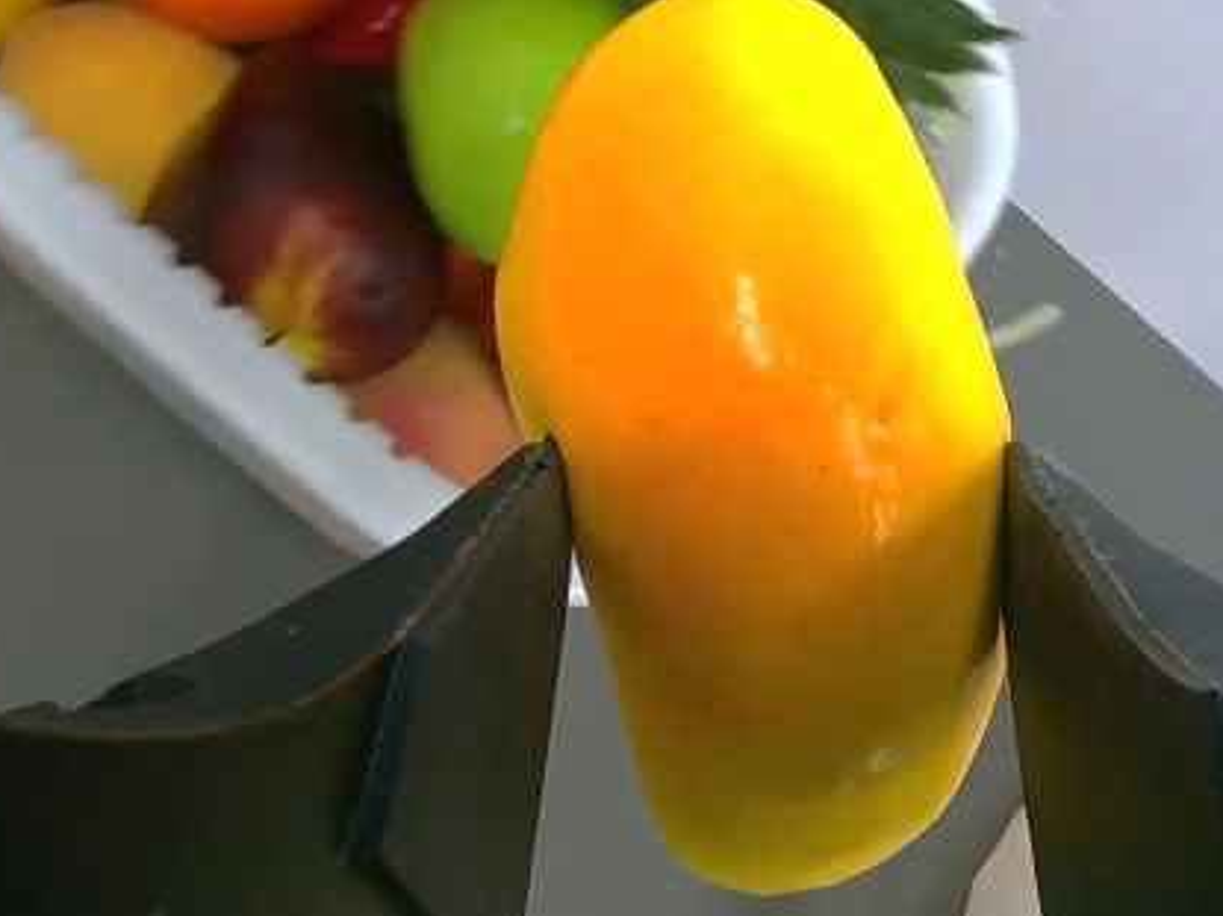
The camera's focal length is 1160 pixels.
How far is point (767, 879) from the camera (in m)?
0.15
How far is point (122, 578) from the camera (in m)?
0.33
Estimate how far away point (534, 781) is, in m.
0.13
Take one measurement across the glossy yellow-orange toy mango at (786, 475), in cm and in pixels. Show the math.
True size ≈ 11.1 cm
Opposite edges: (633, 17), (909, 844)
Apparent size = √((909 − 633)² + (844 − 17)²) = 872 px
